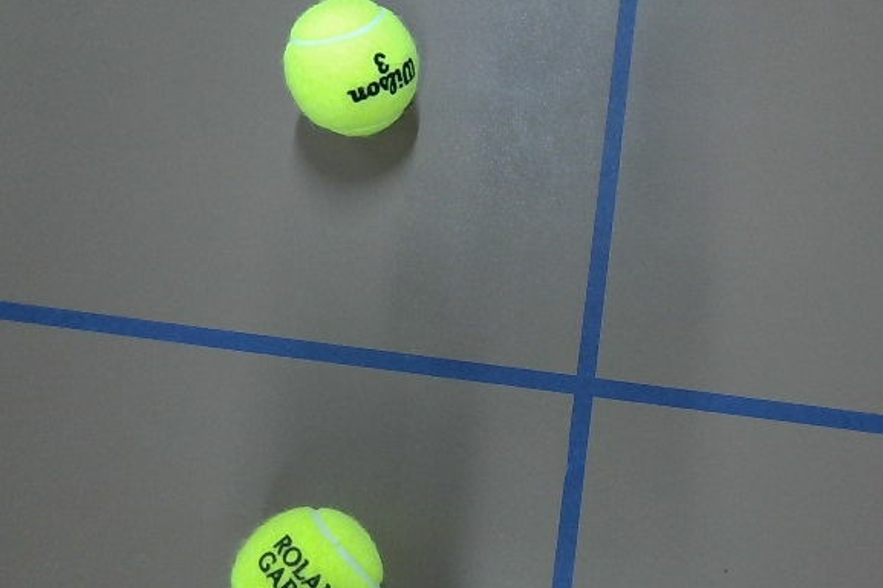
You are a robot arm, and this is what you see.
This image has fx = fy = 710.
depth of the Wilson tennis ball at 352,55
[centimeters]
34.2 centimeters
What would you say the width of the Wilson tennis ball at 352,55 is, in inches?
2.6 inches
